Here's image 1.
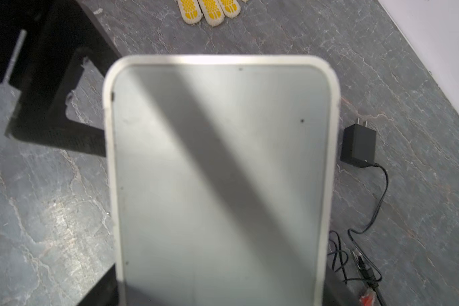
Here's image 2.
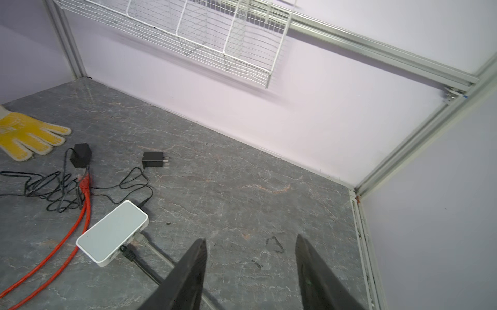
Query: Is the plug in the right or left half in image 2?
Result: left
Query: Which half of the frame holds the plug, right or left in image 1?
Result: right
